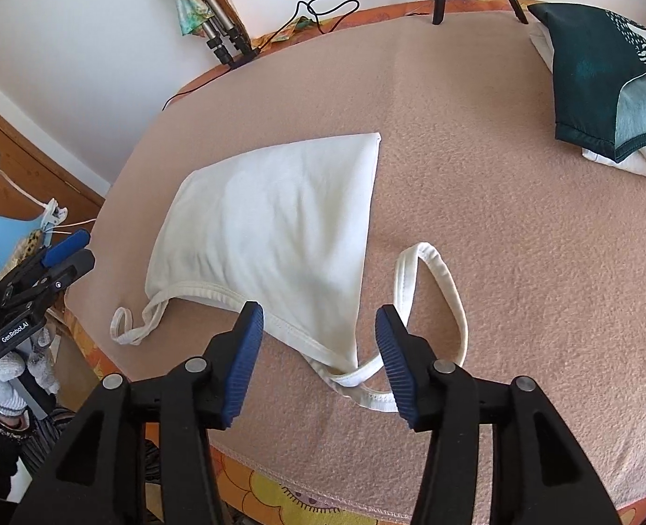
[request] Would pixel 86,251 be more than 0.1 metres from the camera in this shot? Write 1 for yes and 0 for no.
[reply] 1
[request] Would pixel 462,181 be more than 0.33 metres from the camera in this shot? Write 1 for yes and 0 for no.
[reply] 0
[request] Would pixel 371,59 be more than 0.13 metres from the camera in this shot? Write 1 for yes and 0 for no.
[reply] 1
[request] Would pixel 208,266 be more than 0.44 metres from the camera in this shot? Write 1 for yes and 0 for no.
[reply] 0
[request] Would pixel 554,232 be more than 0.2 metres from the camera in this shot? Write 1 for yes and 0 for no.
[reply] 0
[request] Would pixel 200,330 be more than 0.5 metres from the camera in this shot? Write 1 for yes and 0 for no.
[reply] 0
